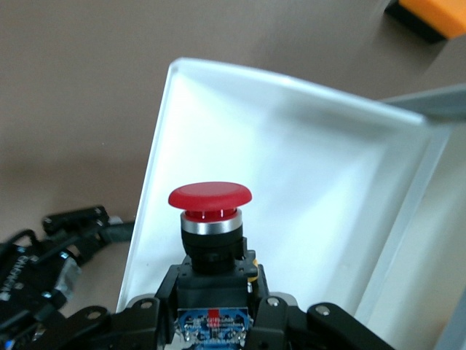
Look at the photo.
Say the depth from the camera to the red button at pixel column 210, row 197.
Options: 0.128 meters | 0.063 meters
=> 0.128 meters
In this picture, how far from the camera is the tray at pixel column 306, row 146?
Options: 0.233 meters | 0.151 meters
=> 0.233 meters
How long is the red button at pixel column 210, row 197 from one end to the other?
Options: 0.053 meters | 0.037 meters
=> 0.037 meters
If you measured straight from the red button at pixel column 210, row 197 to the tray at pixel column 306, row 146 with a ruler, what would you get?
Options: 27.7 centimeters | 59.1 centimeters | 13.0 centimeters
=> 13.0 centimeters
